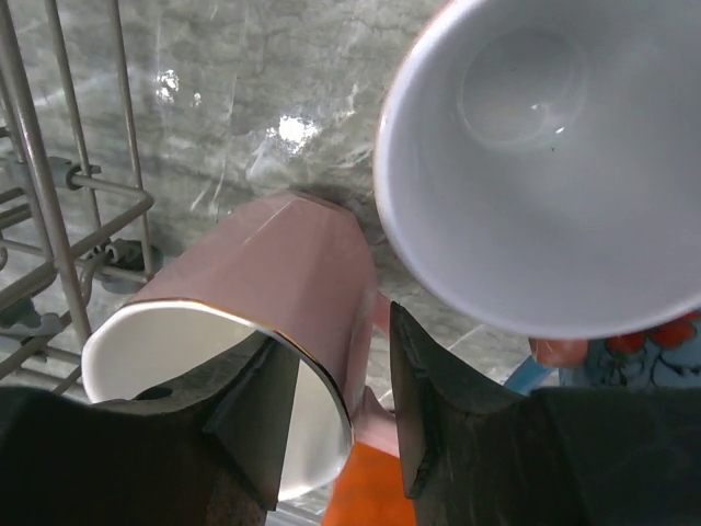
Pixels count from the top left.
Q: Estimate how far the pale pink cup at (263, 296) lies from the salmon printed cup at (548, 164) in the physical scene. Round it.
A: ~12 cm
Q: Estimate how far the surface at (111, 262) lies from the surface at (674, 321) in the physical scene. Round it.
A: ~23 cm
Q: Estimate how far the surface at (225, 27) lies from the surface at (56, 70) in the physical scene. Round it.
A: ~9 cm
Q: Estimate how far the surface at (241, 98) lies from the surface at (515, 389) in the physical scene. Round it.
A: ~18 cm
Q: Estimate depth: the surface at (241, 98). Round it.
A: 19 cm, roughly.
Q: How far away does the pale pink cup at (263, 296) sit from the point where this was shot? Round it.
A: Roughly 13 cm.
